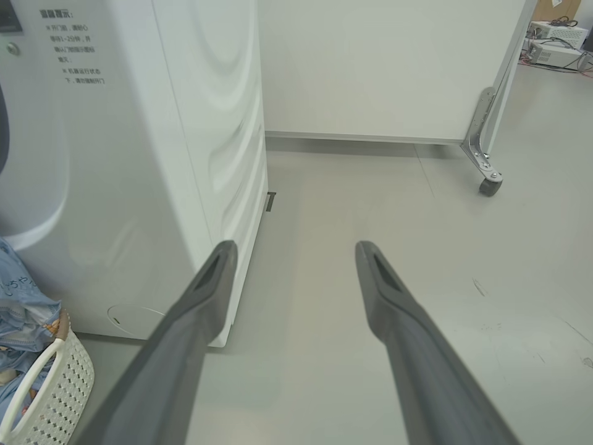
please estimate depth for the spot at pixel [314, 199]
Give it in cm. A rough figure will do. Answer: around 81 centimeters
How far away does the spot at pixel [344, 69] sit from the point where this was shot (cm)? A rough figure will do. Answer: around 82 centimeters
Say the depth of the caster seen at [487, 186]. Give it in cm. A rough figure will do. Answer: around 81 centimeters
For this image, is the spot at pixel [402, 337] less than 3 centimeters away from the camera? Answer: nope
